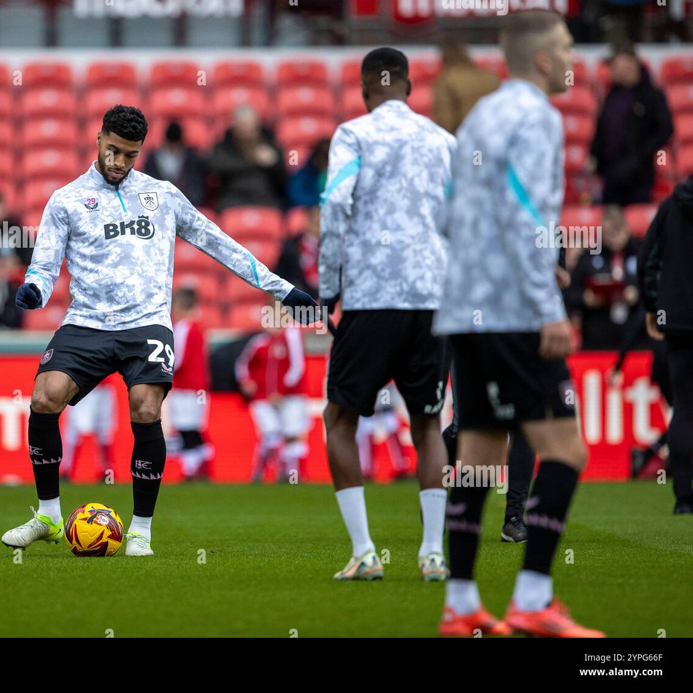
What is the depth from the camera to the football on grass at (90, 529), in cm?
709.4
